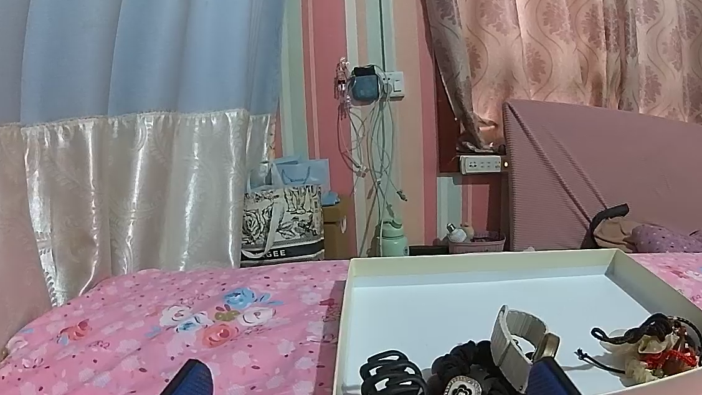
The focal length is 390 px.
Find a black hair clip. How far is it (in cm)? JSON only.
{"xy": [393, 387], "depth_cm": 20.2}
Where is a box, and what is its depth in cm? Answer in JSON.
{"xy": [418, 306], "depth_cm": 37.2}
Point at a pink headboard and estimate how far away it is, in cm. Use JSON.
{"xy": [577, 160], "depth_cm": 116.1}
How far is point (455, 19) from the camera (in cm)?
104.2
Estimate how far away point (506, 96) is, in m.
1.194
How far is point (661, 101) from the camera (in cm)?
117.1
